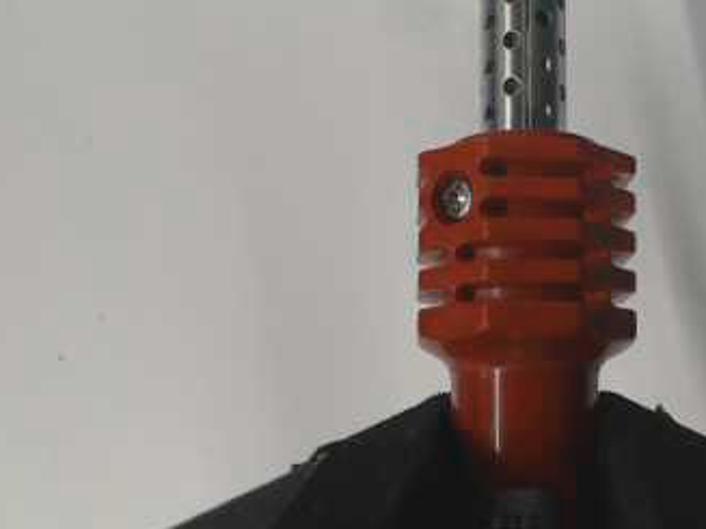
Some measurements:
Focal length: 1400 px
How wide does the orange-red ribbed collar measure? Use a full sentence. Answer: Side to side, the width of the orange-red ribbed collar is about 1 inch.
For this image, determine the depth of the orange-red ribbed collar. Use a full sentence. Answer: The range from the camera to the orange-red ribbed collar is 6 inches.
